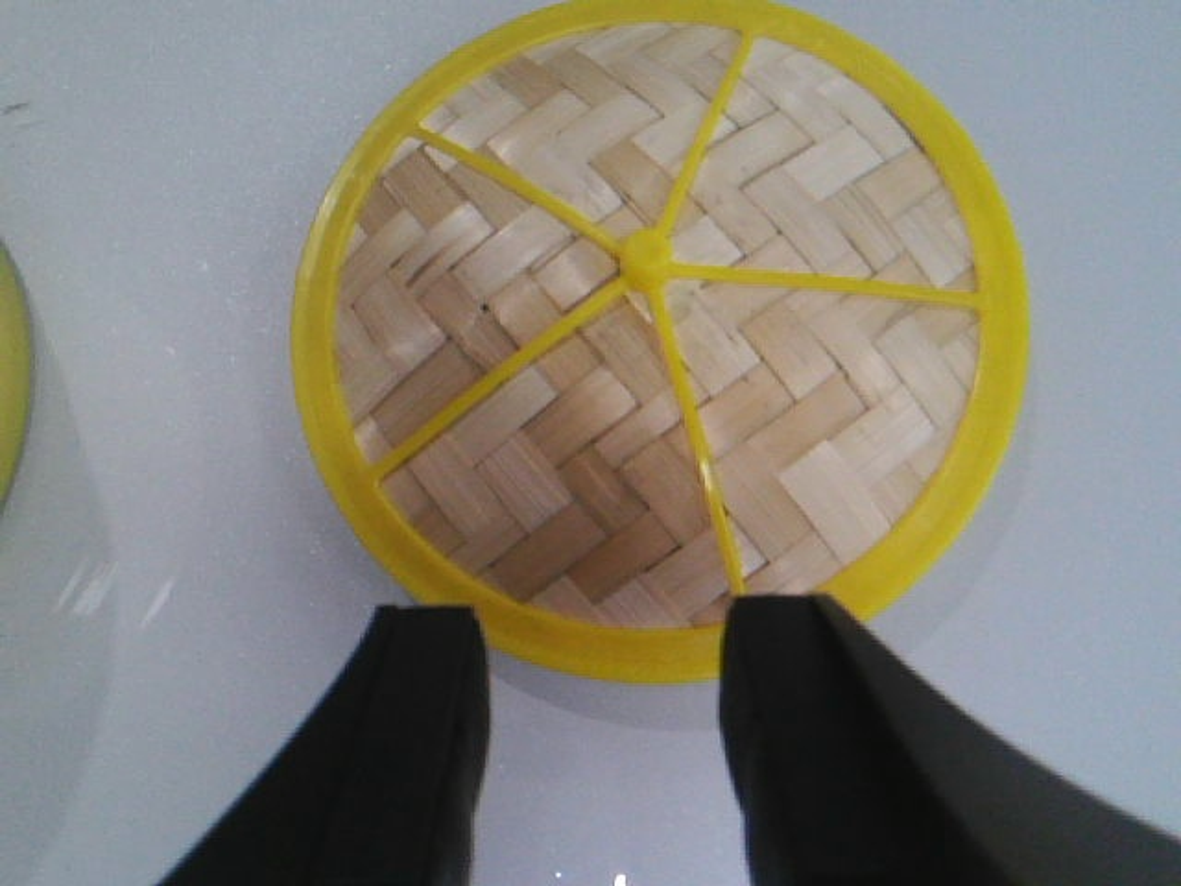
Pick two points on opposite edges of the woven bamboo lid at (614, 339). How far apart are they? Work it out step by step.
True span: about 21.6 cm
Opposite edges: (296, 339), (1023, 339)
Span in the image = 1023 - 296 = 727 px
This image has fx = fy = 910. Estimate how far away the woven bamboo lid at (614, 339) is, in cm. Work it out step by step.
Distance = focal length * true span / span in the image = 910 * 21.6 / 727 = 27.0 cm
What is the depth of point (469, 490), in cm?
25.7
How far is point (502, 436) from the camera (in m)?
0.26
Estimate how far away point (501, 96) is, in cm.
29.1
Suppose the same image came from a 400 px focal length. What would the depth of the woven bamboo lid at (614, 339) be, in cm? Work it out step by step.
Distance = focal length * true span / span in the image = 400 * 21.6 / 727 = 11.9 cm
